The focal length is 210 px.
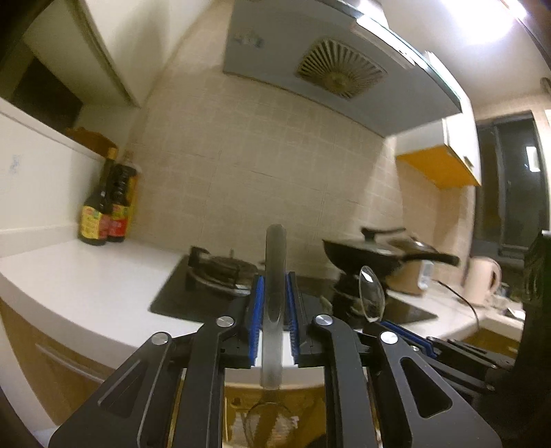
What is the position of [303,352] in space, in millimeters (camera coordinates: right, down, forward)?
(10, 43, 65)

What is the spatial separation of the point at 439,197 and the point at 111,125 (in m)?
1.887

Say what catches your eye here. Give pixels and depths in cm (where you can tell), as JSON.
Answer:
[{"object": "kettle", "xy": [482, 279]}, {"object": "metal spoon", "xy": [275, 261], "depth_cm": 12.5}]

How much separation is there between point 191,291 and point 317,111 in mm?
876

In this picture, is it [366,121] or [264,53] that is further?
[366,121]

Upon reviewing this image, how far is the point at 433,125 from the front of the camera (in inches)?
28.49

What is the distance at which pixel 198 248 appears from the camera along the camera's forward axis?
0.499 meters

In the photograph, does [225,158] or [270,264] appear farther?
[225,158]

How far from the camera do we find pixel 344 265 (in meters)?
0.608

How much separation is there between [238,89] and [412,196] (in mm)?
1078

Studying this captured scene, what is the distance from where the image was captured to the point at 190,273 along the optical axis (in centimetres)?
46.4

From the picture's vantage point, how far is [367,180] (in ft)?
3.079

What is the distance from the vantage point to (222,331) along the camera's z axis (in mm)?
73

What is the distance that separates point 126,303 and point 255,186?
0.626 m

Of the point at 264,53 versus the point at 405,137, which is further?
the point at 405,137

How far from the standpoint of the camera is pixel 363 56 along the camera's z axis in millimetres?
491

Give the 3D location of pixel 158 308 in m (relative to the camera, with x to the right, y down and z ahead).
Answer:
(-0.173, 0.118, 0.264)

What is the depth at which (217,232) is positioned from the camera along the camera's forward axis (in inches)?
29.89
